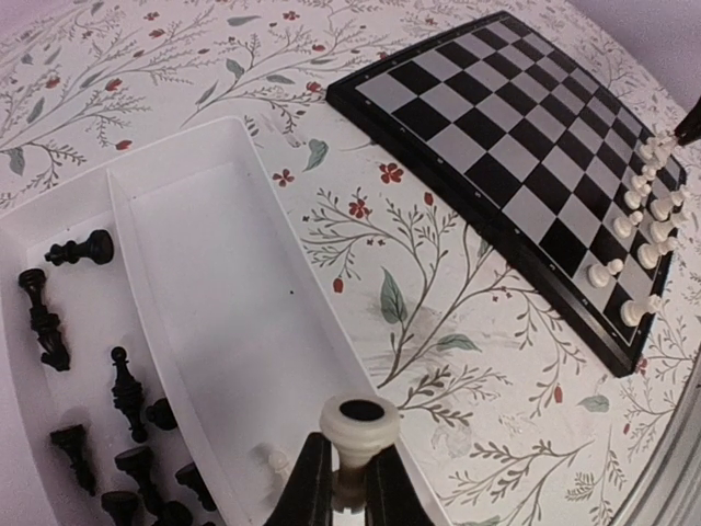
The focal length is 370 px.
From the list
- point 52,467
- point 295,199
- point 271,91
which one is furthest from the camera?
point 271,91

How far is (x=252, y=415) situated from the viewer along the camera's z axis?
6.49 inches

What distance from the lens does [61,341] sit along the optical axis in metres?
0.156

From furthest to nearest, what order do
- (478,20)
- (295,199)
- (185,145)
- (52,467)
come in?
1. (478,20)
2. (295,199)
3. (185,145)
4. (52,467)

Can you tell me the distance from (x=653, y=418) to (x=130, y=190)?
1.256 ft

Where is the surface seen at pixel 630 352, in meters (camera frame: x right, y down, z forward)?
(0.184, 0.062, 0.190)

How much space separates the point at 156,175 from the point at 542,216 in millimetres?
242

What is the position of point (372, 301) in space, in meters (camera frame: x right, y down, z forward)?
(0.014, 0.024, 0.199)

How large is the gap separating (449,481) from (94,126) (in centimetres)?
32.5

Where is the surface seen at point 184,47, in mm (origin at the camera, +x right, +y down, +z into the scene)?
(-139, -179, 265)

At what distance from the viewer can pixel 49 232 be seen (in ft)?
0.586

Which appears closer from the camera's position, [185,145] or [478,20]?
[185,145]

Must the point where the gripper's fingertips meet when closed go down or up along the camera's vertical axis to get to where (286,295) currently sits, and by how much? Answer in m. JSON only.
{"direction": "up", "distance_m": 0.032}

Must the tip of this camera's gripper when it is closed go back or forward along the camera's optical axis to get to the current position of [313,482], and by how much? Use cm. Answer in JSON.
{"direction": "back", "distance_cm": 2.8}

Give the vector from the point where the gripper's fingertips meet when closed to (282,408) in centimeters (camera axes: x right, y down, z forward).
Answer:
(-3.2, 2.1, 7.5)

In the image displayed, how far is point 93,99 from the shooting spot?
0.760ft

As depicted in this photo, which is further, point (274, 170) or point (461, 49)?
point (461, 49)

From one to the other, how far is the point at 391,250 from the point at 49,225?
0.682 ft

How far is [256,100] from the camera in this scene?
0.247 meters

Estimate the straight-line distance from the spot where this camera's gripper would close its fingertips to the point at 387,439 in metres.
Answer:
0.028

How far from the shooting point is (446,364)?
0.190 meters

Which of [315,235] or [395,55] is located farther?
[395,55]

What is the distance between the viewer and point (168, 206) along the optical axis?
202 millimetres

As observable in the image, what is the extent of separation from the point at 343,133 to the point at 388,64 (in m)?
0.073

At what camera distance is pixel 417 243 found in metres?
0.217

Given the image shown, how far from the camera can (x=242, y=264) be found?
19.5cm

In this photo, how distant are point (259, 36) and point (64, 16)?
259 millimetres
